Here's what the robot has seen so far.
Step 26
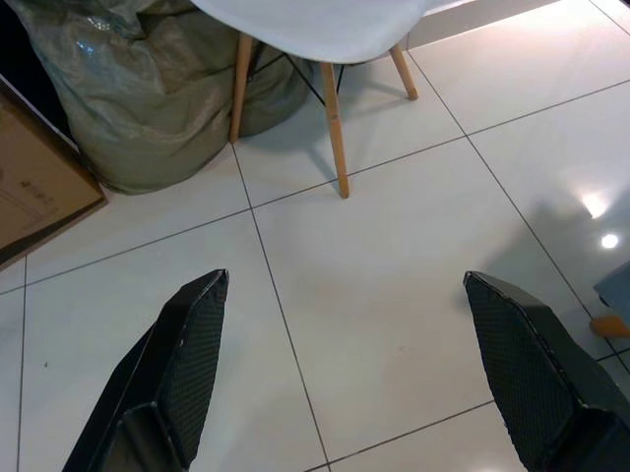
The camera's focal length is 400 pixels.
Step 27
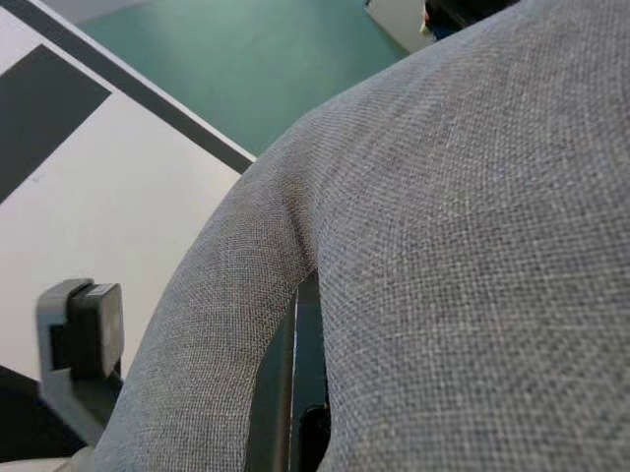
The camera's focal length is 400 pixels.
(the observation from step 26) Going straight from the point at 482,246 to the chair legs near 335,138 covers 39.8 cm.
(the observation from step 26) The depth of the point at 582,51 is 106.6 cm.
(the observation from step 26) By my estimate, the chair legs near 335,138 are 83.9 cm from the camera.
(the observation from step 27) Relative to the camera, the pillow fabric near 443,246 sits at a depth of 6.5 cm.
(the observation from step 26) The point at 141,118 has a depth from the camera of 81.9 cm.
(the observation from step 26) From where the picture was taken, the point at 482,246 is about 86.6 cm away.
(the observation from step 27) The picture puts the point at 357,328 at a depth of 6.9 cm.
